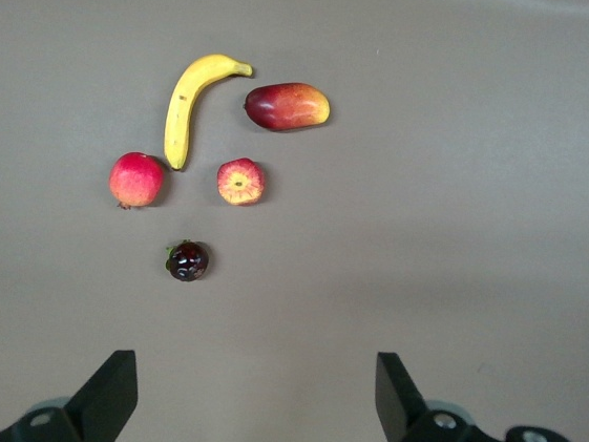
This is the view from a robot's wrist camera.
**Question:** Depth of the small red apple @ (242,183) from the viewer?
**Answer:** 22.5 in

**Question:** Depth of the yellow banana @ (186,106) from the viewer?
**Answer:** 23.1 in

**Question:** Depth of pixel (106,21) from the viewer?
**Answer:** 24.0 in

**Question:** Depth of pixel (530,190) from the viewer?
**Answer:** 25.1 in

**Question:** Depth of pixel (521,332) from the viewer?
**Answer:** 26.1 in

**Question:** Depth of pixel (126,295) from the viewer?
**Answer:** 25.8 in

